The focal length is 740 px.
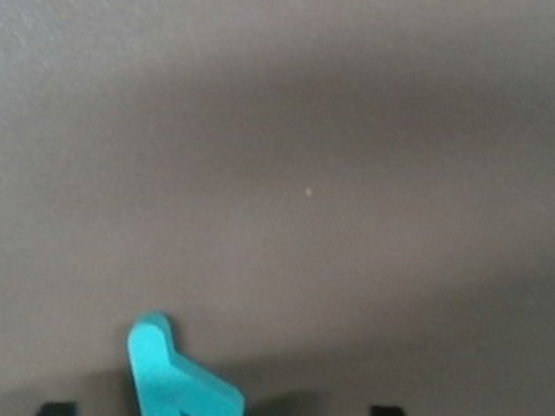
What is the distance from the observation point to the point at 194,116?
159mm

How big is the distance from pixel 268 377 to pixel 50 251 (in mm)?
58

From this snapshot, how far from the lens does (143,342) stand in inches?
6.45

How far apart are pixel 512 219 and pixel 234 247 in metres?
0.063

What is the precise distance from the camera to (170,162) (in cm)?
16.1

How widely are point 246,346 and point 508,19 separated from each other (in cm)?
9.4

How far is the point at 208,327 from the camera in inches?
6.70

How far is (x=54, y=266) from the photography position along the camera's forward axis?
16.5 cm

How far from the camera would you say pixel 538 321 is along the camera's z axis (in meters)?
0.173

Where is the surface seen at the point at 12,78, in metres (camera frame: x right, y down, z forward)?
(-0.057, -0.028, 0.155)

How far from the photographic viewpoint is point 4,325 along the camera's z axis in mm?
168

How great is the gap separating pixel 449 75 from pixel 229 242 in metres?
0.061

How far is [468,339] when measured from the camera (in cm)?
17.4

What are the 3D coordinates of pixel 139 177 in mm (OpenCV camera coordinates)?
(-30, -7, 162)

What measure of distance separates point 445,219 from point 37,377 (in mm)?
101

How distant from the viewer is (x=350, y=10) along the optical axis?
0.155 metres

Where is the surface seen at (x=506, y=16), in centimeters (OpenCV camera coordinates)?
(4.9, -4.1, 15.7)

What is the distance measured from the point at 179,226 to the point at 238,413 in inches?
1.75
